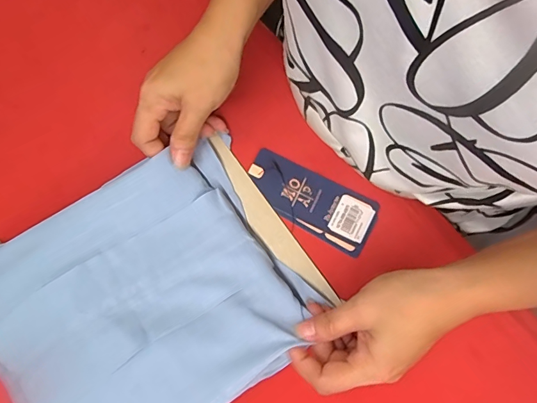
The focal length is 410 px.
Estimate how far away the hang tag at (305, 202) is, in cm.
37.1
